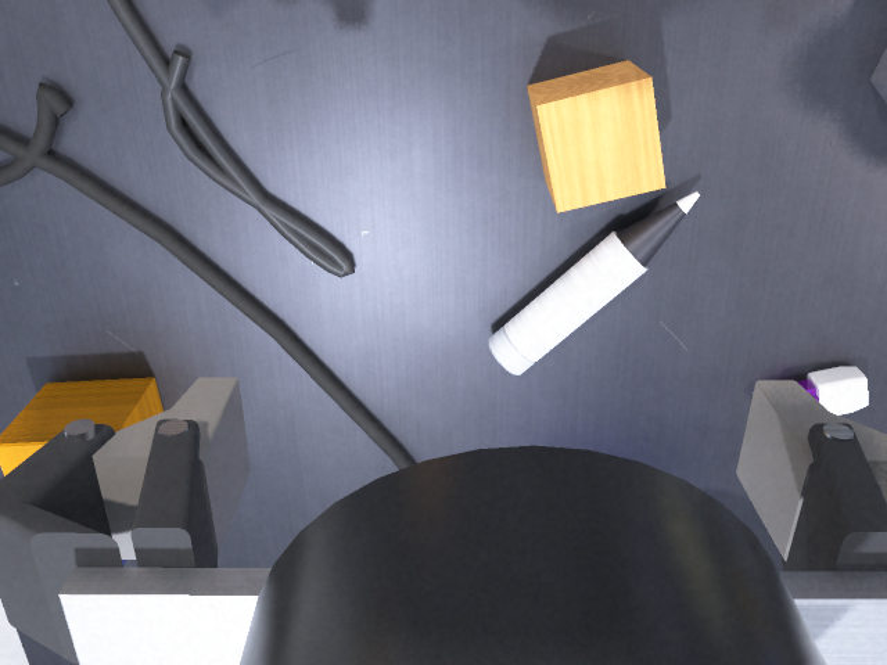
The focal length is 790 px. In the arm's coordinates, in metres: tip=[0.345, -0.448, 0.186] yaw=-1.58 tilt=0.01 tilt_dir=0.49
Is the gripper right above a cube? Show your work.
Cube: at (598, 135)
Going straight down, the gripper lands at: (474, 198)
Offset right in the picture ~ 0.036 m
Offset up in the picture ~ 0.031 m
Picture right, in the arm's axes = (cos(yaw), sin(yaw)) = (cos(-1.58), sin(-1.58)) = (-0.009, -1.000)
Picture up, in the arm's axes = (-sin(yaw), cos(yaw)) = (1.000, -0.009)
Move = offset right * picture right + offset up * picture up = 0.036 * (-0.009, -1.000) + 0.031 * (1.000, -0.009) = (0.031, -0.036) m
Goal = tip + move = (0.345, -0.448) + (0.031, -0.036) = (0.376, -0.484) m
Length of the move = sqrt(0.031**2 + (-0.036)**2) = 0.048 m
Lined up (within 0.02 m)? 0.048 >= 0.02, so no
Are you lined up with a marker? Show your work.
Marker: at (584, 288)
Going straight down, the gripper lands at: (474, 198)
Offset right in the picture ~ 0.039 m
Offset up in the picture ~ -0.027 m
Picture right, in the arm's axes = (cos(yaw), sin(yaw)) = (cos(-1.58), sin(-1.58)) = (-0.009, -1.000)
Picture up, in the arm's axes = (-sin(yaw), cos(yaw)) = (1.000, -0.009)
Move = offset right * picture right + offset up * picture up = 0.039 * (-0.009, -1.000) + (-0.027) * (1.000, -0.009) = (-0.027, -0.039) m
Goal = tip + move = (0.345, -0.448) + (-0.027, -0.039) = (0.318, -0.487) m
Length of the move = sqrt((-0.027)**2 + (-0.039)**2) = 0.047 m
Lined up (within 0.02 m)? 0.047 >= 0.02, so no
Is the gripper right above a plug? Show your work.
Plug: at (837, 388)
Going straight down, the gripper lands at: (474, 198)
Offset right in the picture ~ 0.141 m
Offset up in the picture ~ -0.069 m
Picture right, in the arm's axes = (cos(yaw), sin(yaw)) = (cos(-1.58), sin(-1.58)) = (-0.009, -1.000)
Picture up, in the arm's axes = (-sin(yaw), cos(yaw)) = (1.000, -0.009)
Move = offset right * picture right + offset up * picture up = 0.141 * (-0.009, -1.000) + (-0.069) * (1.000, -0.009) = (-0.070, -0.140) m
Goal = tip + move = (0.345, -0.448) + (-0.070, -0.140) = (0.275, -0.588) m
Length of the move = sqrt((-0.070)**2 + (-0.140)**2) = 0.157 m
Lined up (within 0.02 m)? 0.157 >= 0.02, so no
